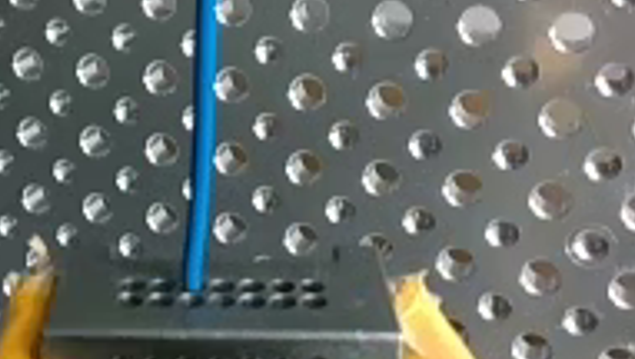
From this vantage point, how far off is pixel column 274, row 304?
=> approximately 4.7 in
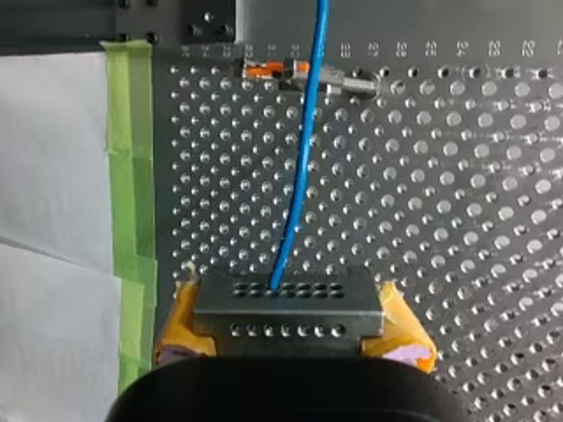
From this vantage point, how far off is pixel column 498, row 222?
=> approximately 14.3 in
